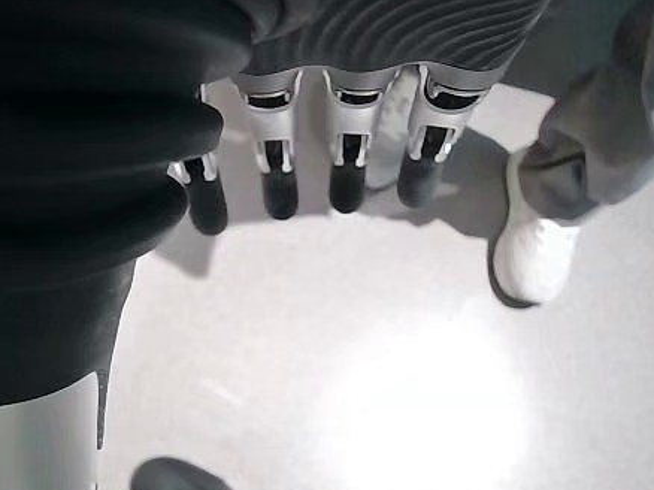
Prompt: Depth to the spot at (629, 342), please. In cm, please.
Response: Approx. 65.4 cm.

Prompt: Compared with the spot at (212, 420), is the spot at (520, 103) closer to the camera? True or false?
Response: False.

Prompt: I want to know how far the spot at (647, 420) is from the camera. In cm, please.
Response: Approx. 61.0 cm.

